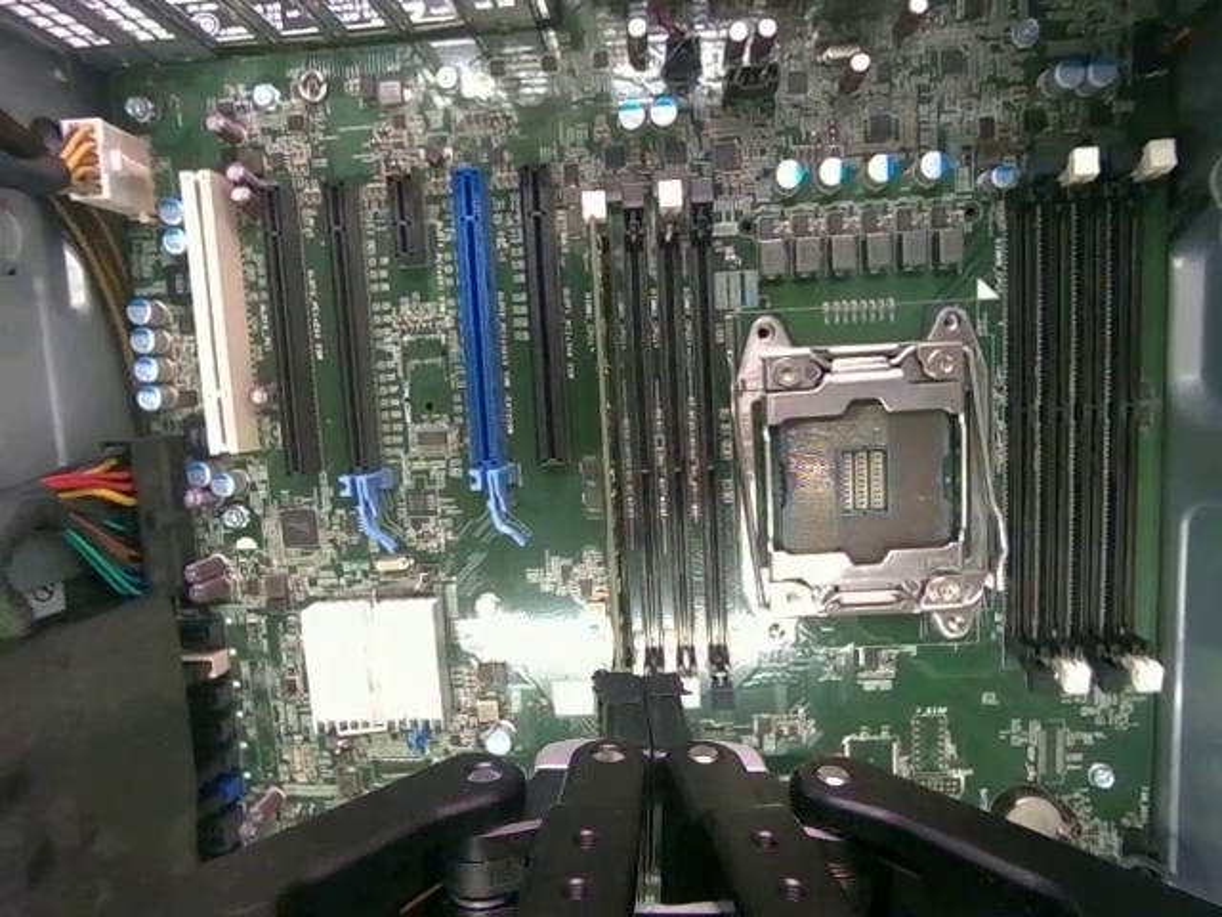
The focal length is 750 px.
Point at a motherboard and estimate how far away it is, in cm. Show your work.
Location: (701, 342)
Edge pixels: (159, 428), (1159, 428)
Size in the image = 1159 - 159 = 1000 px
Physical size ≈ 31.9 cm
Distance from the camera = focal length × physical size / size in the image = 750 × 31.9 / 1000 = 23.9 cm
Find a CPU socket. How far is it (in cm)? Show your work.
Location: (867, 495)
Edge pixels: (864, 346), (875, 611)
Size in the image = √((875 - 864)² + (611 - 346)²) = 265 px
Physical size ≈ 8.3 cm
Distance from the camera = focal length × physical size / size in the image = 750 × 8.3 / 265 = 23.5 cm
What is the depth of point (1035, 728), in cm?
24.1
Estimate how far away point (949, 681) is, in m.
0.241
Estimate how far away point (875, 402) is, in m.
0.228
